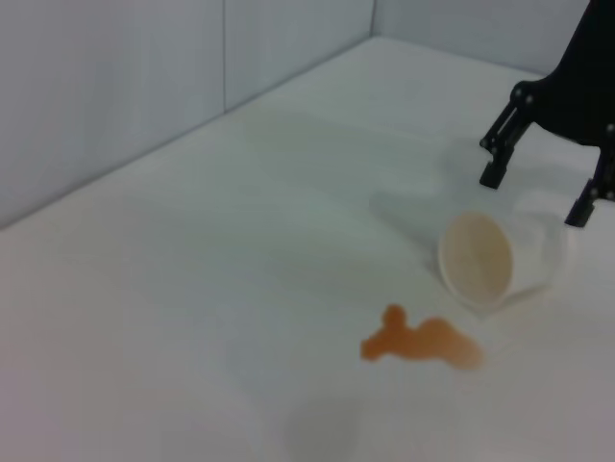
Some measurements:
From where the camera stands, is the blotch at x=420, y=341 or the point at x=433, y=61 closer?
The blotch at x=420, y=341 is nearer.
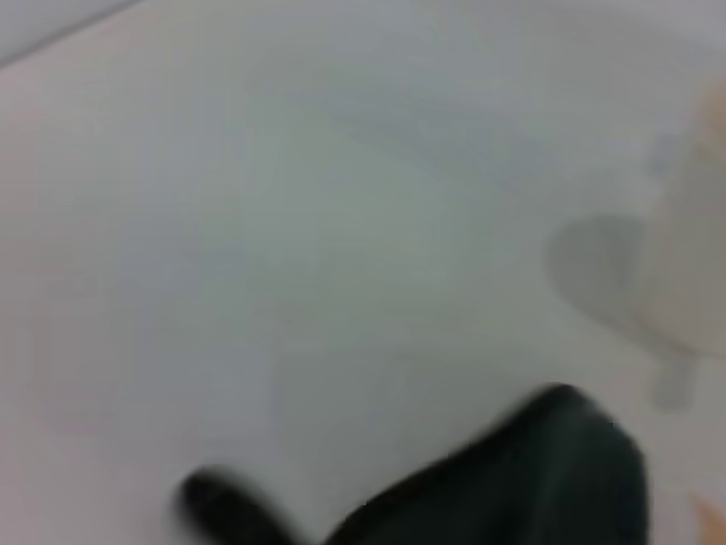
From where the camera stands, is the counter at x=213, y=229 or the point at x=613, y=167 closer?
The counter at x=213, y=229 is nearer.
